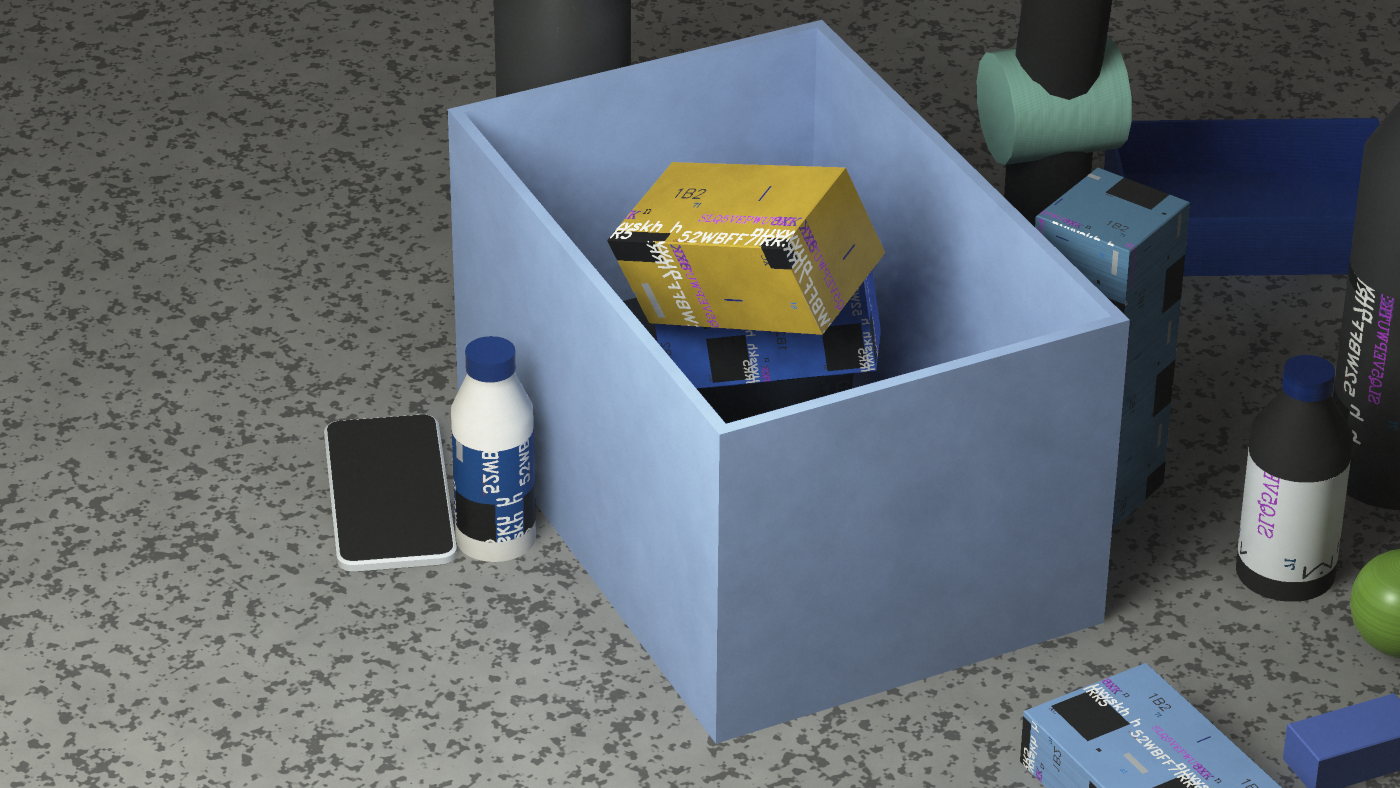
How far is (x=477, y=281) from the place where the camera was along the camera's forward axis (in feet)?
7.892

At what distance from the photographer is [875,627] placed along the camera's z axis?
7.319ft

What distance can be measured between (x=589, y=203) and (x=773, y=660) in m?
0.385

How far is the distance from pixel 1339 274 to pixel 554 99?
0.585 metres

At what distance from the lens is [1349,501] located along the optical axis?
241.8cm

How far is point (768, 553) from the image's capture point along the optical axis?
7.089 feet

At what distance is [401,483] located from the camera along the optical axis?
2.413 m

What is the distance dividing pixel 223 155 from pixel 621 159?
1.371ft

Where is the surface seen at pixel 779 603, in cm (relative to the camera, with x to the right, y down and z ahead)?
(4.5, 11.9, 218.5)

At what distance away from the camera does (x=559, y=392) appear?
231.8cm

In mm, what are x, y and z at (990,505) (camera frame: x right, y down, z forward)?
(167, 64, 2220)

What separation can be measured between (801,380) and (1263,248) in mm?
368

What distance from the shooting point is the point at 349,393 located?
250.7 cm

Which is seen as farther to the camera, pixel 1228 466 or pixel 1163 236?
pixel 1228 466

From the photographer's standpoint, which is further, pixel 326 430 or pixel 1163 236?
pixel 326 430

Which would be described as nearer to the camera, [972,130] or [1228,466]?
[1228,466]

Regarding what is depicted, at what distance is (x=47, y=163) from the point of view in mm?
2736
